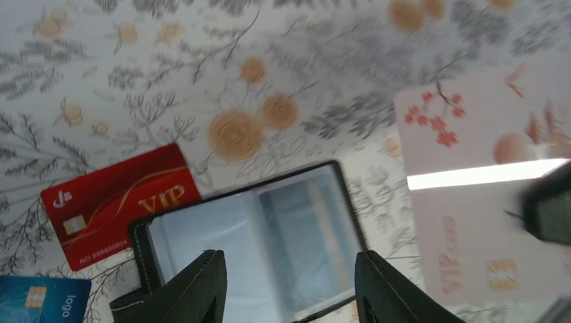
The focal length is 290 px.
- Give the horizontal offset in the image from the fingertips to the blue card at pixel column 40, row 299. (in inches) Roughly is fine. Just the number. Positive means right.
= -6
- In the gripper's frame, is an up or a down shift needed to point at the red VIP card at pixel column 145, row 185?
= down
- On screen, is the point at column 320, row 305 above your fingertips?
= no
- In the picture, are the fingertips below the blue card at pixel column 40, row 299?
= no
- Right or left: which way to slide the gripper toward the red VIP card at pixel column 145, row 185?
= left
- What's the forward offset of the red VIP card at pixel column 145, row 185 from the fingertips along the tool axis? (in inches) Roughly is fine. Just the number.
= 4
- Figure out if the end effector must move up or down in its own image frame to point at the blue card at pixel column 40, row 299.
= down
